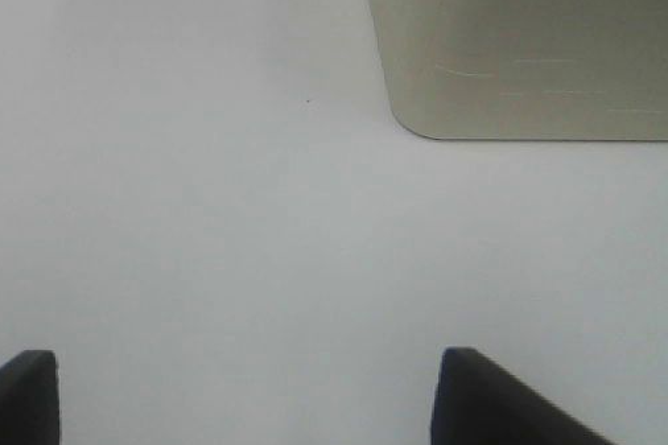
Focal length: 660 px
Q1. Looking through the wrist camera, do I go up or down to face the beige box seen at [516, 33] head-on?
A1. Seen from the hand camera, aiming at the beige box calls for a shift up.

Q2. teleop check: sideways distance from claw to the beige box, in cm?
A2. The lateral move that lines the hand up with the beige box is 14.8 cm to the right.

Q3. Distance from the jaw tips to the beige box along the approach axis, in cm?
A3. The beige box lies ahead of the gripper tips, along the gripper axis, by 25.9 cm.

